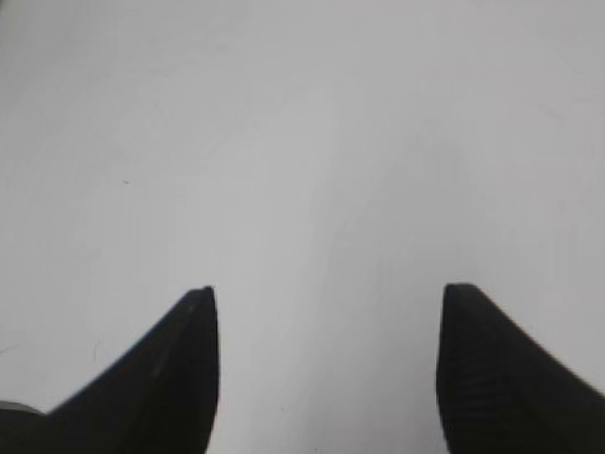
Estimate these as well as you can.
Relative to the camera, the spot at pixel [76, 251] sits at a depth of 389mm.
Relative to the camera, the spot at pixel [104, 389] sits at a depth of 85mm.
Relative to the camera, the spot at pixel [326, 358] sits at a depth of 348mm.
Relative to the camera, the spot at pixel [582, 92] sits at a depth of 444mm.
